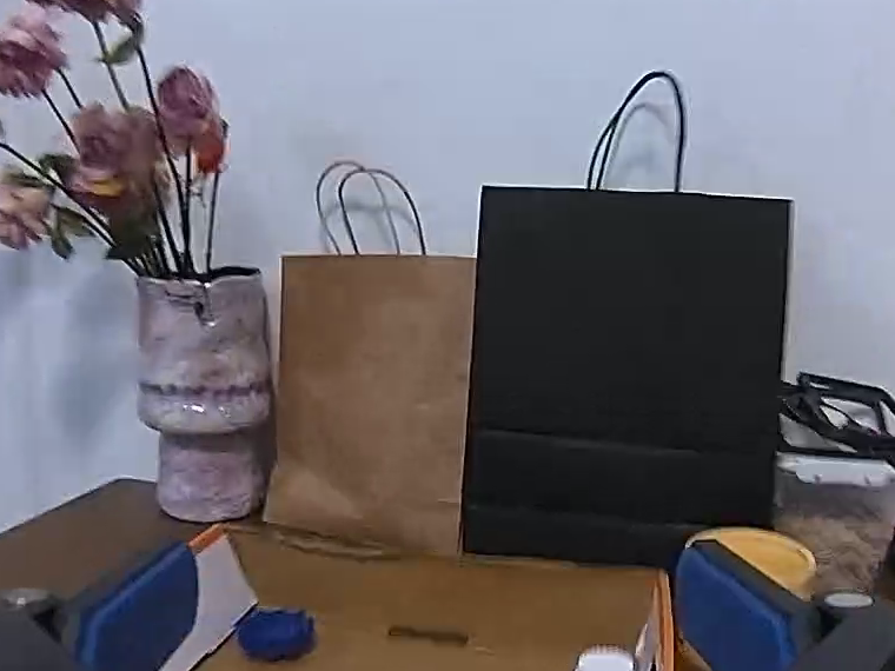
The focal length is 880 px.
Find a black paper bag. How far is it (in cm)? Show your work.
Pixel: (628, 373)
Endpoints: (469, 367), (784, 387)
Apparent span = √((784 − 469)² + (387 − 367)²) = 316 px
Actual span ≈ 25.5 cm
Depth = focal length × actual span ÷ apparent span = 880 × 25.5 ÷ 316 = 71.0 cm
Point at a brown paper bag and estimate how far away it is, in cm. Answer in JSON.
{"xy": [375, 403], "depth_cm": 79.8}
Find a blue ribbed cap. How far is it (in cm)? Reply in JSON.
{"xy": [277, 632], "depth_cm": 57.9}
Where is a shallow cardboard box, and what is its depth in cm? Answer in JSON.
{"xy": [439, 656], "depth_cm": 59.0}
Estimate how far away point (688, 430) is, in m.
0.670
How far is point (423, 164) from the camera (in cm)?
82.2
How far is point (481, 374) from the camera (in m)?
0.724
